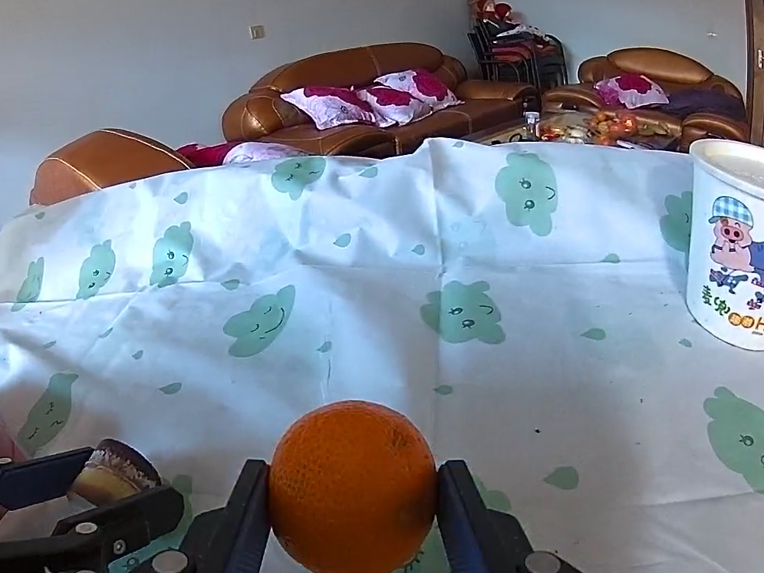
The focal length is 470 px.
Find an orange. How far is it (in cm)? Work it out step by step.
Position in the image: (352, 472)
Edges: (268, 492), (436, 492)
Size in the image = 436 - 268 = 168 px
Physical size ≈ 4.0 cm
Depth = focal length * physical size / size in the image = 470 * 4.0 / 168 = 11.2 cm
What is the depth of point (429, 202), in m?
0.313
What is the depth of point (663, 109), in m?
2.315
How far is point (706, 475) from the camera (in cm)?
14.6
